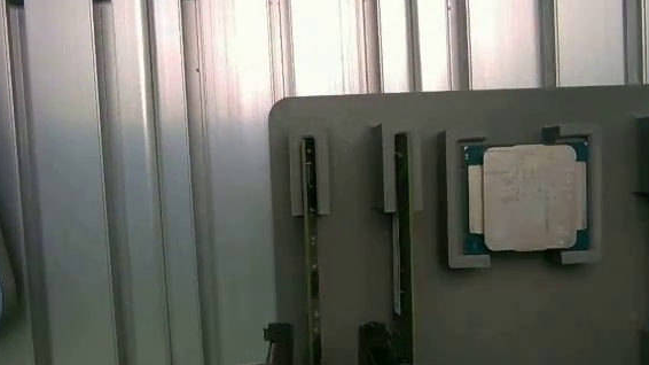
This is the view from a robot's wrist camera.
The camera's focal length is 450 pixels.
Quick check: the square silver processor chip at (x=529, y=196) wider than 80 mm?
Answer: No.
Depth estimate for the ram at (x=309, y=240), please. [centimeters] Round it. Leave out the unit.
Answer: 18
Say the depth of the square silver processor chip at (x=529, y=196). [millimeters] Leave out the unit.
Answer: 184
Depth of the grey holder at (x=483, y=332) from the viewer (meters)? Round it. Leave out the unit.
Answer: 0.20
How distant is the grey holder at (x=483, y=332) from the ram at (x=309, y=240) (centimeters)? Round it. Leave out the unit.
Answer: 9
